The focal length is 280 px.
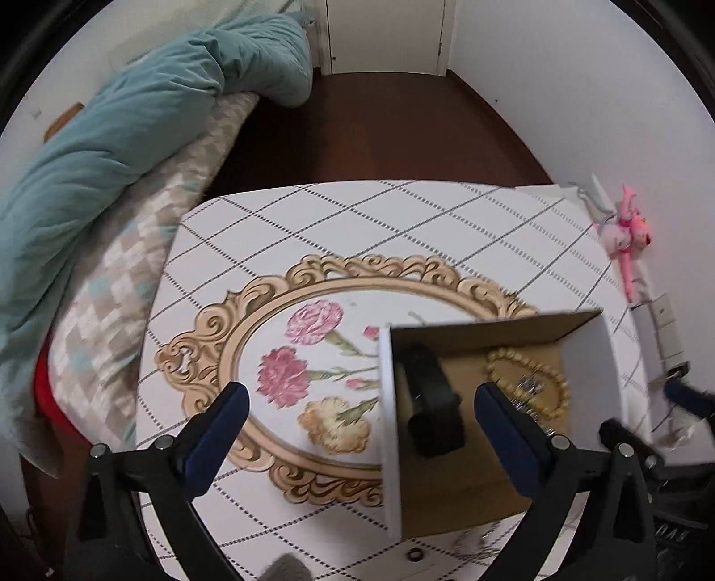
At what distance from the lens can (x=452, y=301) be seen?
231 mm

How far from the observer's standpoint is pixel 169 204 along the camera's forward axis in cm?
29.0

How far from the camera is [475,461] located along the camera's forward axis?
6.79 inches

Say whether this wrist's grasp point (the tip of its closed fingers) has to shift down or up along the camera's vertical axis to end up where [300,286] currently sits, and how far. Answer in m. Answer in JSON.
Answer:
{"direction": "up", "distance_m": 0.050}

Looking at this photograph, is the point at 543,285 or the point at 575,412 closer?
the point at 575,412

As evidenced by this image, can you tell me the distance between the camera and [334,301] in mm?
233

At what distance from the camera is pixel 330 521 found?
157 millimetres

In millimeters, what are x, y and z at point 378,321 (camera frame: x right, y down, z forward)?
(15, 15, 225)

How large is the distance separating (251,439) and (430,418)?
0.449 feet

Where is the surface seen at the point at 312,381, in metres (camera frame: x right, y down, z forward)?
(-0.037, 0.060, 0.205)

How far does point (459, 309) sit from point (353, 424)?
130mm

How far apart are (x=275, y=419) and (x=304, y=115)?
1477 millimetres

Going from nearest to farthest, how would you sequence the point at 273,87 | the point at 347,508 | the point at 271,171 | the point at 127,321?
the point at 347,508 → the point at 127,321 → the point at 273,87 → the point at 271,171

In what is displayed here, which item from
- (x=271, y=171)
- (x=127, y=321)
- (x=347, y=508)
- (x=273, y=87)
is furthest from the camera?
(x=271, y=171)

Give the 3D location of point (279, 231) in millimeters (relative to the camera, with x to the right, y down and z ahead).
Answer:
(-82, -74, 266)

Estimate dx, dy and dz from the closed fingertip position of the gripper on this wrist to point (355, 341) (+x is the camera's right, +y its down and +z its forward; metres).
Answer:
(-0.004, -0.004, 0.087)

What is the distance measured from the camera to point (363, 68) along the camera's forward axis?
145.4cm

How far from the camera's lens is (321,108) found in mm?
1203

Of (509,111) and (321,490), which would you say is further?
(509,111)

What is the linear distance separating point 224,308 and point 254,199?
0.456 ft

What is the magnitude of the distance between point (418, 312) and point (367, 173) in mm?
878

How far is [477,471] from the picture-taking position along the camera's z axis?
16.9cm

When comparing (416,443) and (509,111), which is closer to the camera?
(416,443)

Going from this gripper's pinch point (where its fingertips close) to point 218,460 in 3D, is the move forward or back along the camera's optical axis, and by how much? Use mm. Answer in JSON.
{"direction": "back", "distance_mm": 56}

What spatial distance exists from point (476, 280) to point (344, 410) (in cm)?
16.4

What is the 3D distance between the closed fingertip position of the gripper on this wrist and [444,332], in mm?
61

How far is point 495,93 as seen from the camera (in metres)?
1.032
